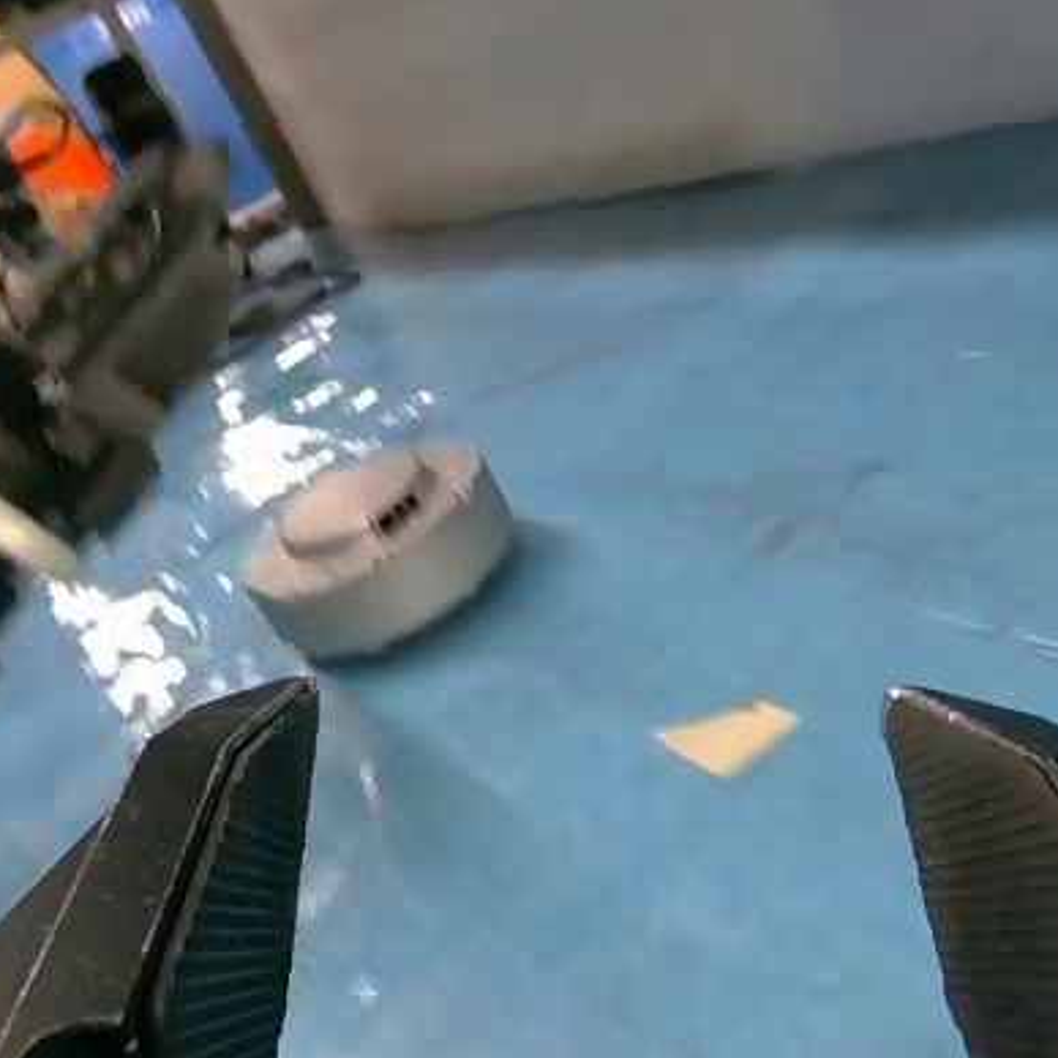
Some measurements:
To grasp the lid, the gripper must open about 3.6 inches.
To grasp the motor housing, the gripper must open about 3.6 inches.
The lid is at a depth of 14.2 inches.
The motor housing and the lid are 1.3 inches apart.
